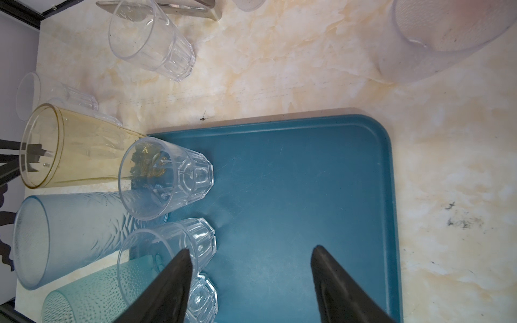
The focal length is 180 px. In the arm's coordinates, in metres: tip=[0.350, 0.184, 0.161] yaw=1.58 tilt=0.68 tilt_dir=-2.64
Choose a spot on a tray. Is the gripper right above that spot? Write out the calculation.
Tray: pixel (302, 191)
Spot straight below the gripper: (294, 213)
Offset right in the picture ≈ 0.010 m
Offset up in the picture ≈ 0.027 m
Picture right, in the arm's axes = (cos(yaw), sin(yaw)) = (cos(1.58), sin(1.58)) = (-0.009, 1.000)
Picture up, in the arm's axes = (-sin(yaw), cos(yaw)) = (-1.000, -0.009)
Move = offset right × picture right + offset up × picture up = 0.010 × (-0.009, 1.000) + 0.027 × (-1.000, -0.009) = (-0.027, 0.010) m
Target = tip + move = (0.350, 0.184) + (-0.027, 0.010) = (0.323, 0.194) m
Distance to move = √((-0.027)² + 0.010²) = 0.029 m
Lined up (within 0.02 m)? 0.029 ≥ 0.02, so no
